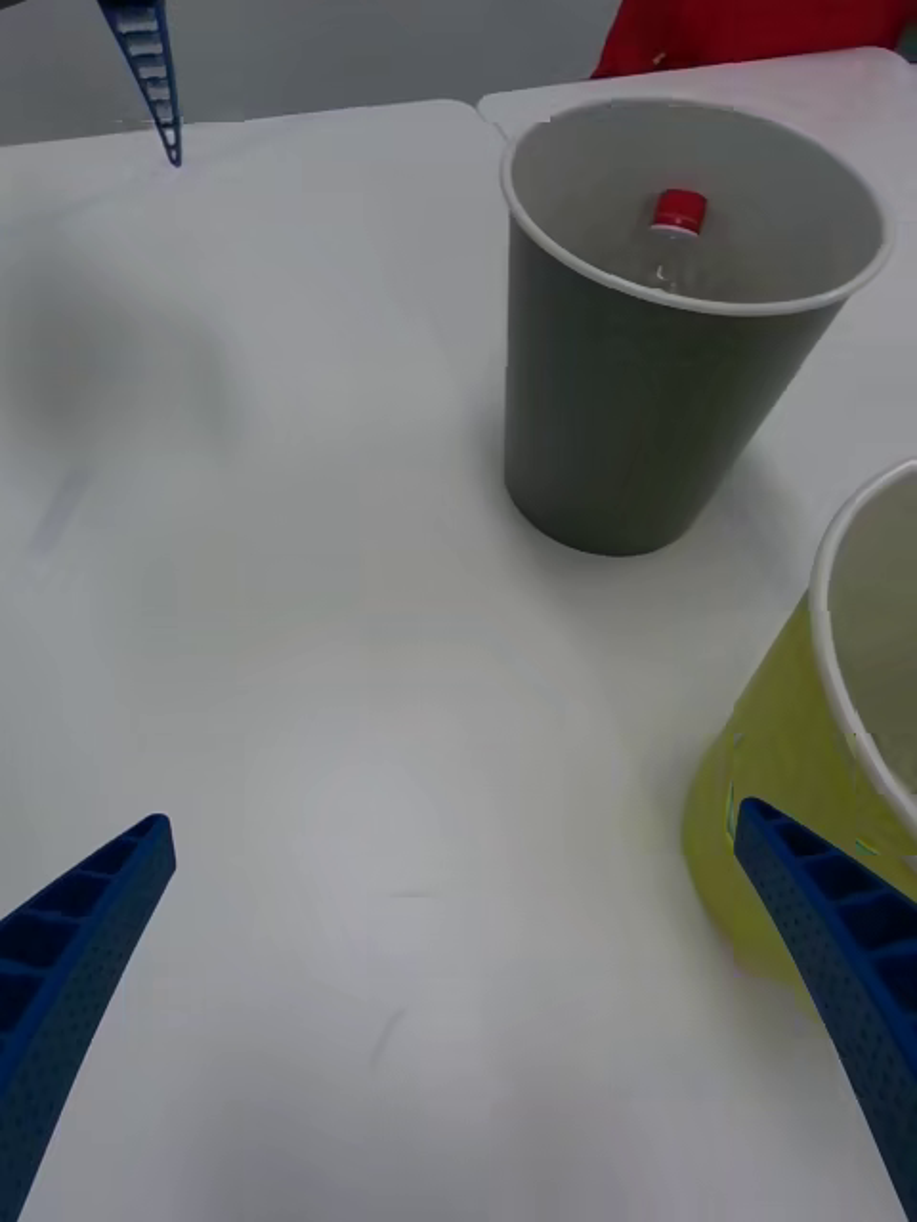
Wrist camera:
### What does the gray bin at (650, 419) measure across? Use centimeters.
17.6 centimeters.

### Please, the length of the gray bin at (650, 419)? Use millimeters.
254 millimeters.

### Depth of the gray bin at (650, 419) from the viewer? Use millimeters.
414 millimeters.

